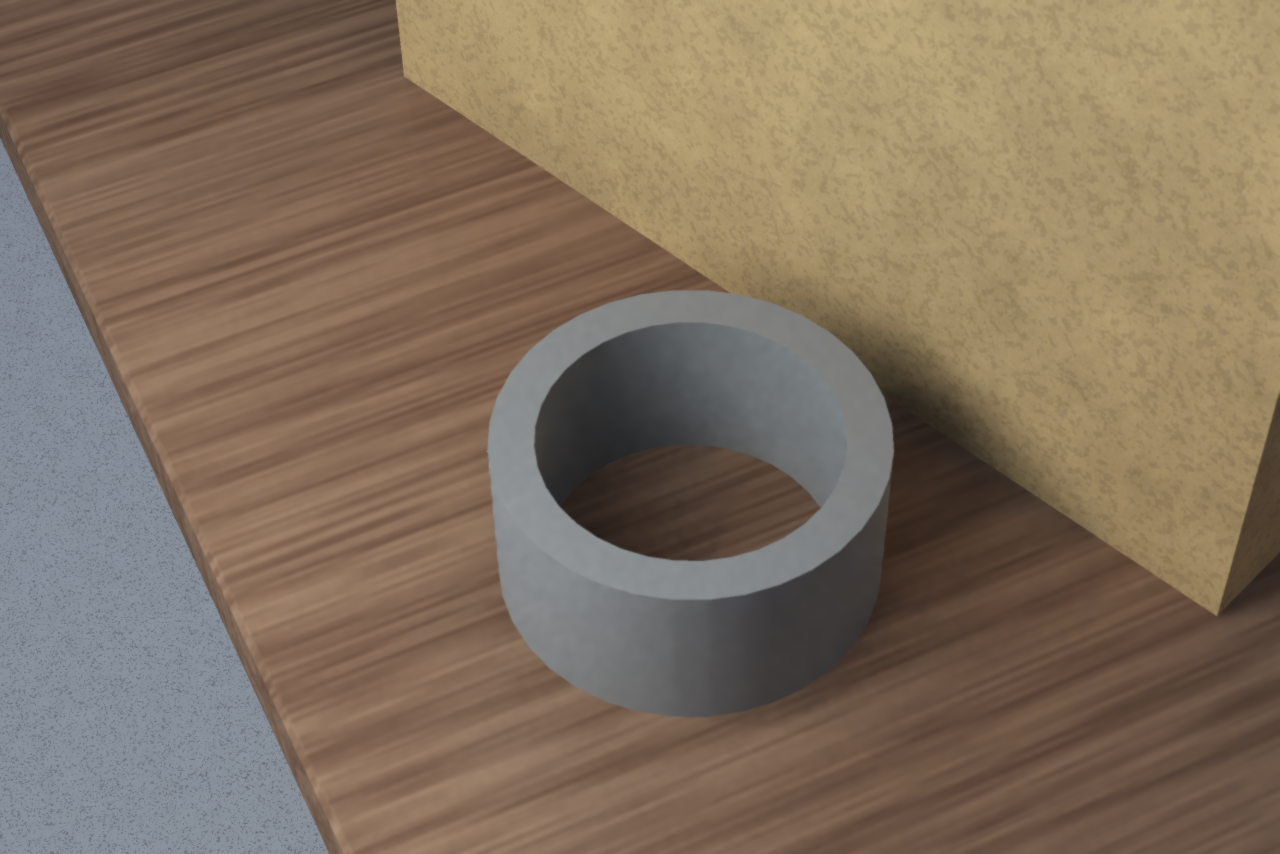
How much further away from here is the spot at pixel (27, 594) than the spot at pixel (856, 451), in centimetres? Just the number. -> 79
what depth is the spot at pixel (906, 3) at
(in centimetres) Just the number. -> 57
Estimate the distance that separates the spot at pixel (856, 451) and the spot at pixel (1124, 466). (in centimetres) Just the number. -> 7
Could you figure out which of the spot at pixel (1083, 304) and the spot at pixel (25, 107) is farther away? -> spot at pixel (25, 107)
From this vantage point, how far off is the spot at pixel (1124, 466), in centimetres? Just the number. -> 62
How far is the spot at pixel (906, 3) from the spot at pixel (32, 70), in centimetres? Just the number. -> 31
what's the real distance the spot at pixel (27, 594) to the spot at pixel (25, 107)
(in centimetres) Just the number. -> 68
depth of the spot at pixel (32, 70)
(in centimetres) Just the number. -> 77
